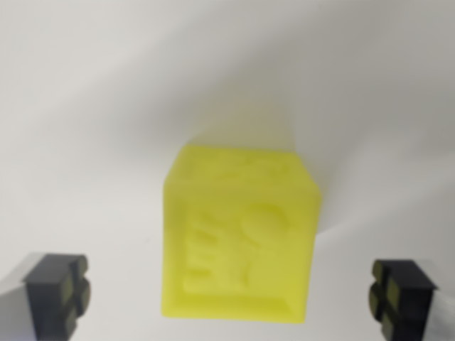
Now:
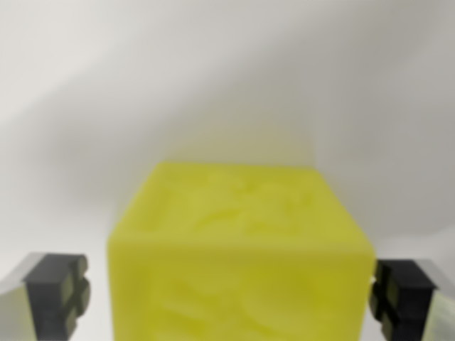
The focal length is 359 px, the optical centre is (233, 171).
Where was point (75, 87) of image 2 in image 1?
[126, 91]
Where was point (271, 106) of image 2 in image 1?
[263, 106]
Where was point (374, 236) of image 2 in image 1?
[335, 202]
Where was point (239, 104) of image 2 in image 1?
[241, 105]
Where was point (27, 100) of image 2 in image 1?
[92, 99]
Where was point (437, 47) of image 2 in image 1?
[378, 68]
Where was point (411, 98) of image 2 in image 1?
[361, 103]
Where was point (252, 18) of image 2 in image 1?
[251, 46]
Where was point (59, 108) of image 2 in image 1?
[114, 105]
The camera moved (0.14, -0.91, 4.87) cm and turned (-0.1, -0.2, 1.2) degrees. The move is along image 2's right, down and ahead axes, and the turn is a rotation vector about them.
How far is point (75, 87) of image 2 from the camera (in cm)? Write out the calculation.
Match in image 1: (126, 91)
Lens distortion: small
With the camera's turn undone = (126, 91) rotated by (0.1, 0.2, -1.2) degrees = (126, 93)
Shift in x = 126 - 75 = 51 px
Pixels from centre = 126 - 233 = -107 px
Depth = (focal length · move right - pixels from centre · move ahead) / shift = (359 · 0.14 - (-107) · 4.87) / 51 = (50.26 - (-521.09)) / 51 = 571.35 / 51 = 11.2 cm
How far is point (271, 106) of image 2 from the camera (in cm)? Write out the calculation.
Match in image 1: (263, 106)
Lens distortion: small
With the camera's turn undone = (263, 106) rotated by (0.1, 0.2, -1.2) degrees = (263, 105)
Shift in x = 263 - 271 = -8 px, too small to triangulate
Depth ≈ 11.5 cm
